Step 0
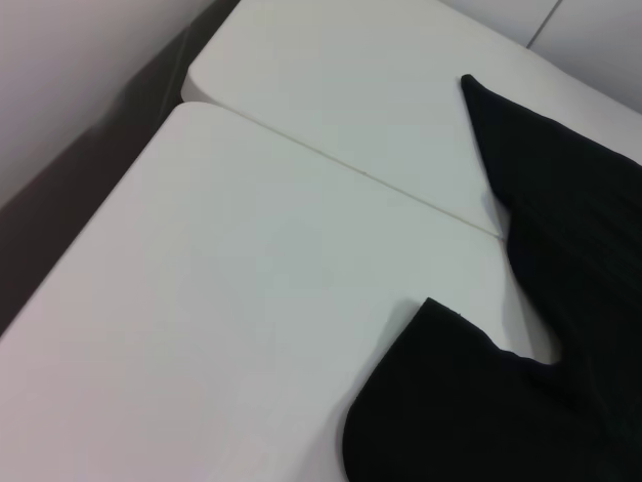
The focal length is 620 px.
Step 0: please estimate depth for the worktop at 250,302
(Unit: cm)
Estimated at 28 cm.

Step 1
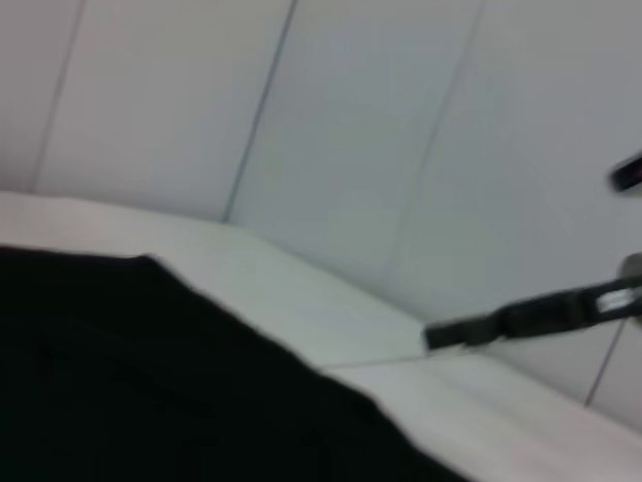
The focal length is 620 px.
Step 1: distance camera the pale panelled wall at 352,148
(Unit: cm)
112 cm.

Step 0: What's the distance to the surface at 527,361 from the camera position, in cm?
33 cm, roughly.

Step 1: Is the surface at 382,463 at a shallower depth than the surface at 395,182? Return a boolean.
true

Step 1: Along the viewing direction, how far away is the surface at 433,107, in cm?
103 cm from the camera.

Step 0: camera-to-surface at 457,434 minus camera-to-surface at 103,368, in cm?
Around 5 cm deeper.

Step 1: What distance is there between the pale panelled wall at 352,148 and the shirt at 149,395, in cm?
My estimate is 75 cm.

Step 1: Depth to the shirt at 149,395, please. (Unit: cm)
45 cm from the camera.

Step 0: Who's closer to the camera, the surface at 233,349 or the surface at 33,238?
That would be the surface at 233,349.

